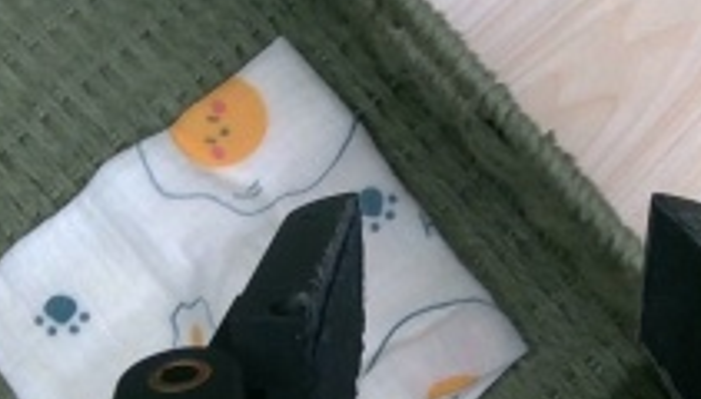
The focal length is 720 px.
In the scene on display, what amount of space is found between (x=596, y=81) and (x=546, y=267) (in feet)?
0.242

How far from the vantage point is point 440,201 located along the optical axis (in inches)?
10.34

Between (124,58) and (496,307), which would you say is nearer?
(496,307)

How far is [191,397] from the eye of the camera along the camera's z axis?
0.225 ft

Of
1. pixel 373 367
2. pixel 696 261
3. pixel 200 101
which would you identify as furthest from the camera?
pixel 200 101

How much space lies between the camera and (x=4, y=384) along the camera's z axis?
28.1 cm

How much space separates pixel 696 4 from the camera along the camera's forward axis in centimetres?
26.3

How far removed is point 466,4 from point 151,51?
0.121 metres

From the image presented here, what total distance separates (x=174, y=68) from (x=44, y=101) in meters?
0.051

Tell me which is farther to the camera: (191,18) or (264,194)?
(191,18)

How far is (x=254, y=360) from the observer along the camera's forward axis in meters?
0.076

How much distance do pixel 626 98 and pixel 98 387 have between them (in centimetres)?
21.7

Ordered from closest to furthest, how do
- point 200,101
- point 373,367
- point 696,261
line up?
point 696,261
point 373,367
point 200,101

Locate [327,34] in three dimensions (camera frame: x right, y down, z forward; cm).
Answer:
(-0.8, -6.2, 27.4)

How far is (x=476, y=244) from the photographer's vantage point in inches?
10.21

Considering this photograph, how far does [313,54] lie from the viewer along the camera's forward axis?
27.5 cm

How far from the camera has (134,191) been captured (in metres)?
0.260

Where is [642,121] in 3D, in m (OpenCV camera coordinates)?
(0.111, -0.030, 0.262)

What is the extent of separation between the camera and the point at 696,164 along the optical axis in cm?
25.8

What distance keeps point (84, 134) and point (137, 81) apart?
0.028m

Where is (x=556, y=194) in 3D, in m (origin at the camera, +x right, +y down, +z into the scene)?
(0.045, -0.001, 0.153)

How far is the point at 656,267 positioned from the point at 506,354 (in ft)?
0.512

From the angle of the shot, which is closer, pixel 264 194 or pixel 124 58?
pixel 264 194
